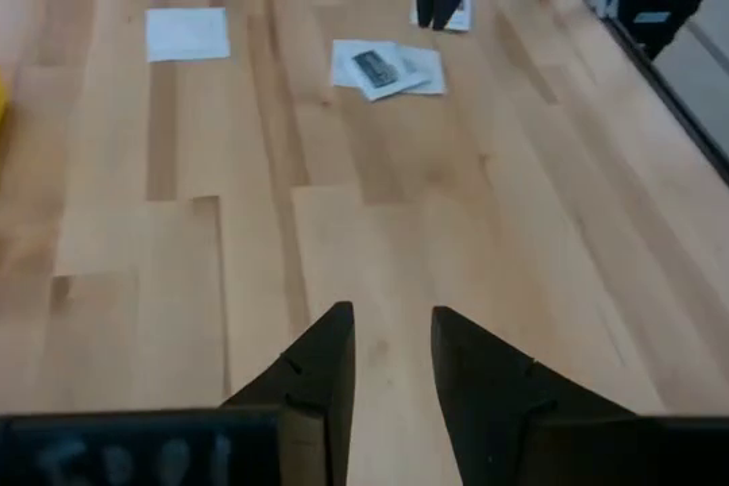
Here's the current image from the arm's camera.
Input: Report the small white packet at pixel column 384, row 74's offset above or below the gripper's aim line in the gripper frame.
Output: Up 2.6 in.
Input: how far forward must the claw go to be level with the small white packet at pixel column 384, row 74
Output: Approx. 10.4 in.
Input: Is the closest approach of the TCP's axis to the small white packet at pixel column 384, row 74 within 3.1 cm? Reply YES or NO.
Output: NO.
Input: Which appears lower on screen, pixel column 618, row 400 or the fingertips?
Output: Pixel column 618, row 400.
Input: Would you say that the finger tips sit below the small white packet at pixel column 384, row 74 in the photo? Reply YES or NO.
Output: YES.
